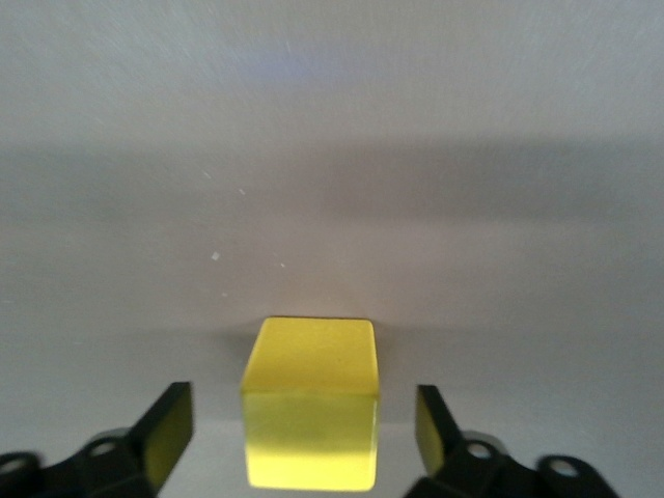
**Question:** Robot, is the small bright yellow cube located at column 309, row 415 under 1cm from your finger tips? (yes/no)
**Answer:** no

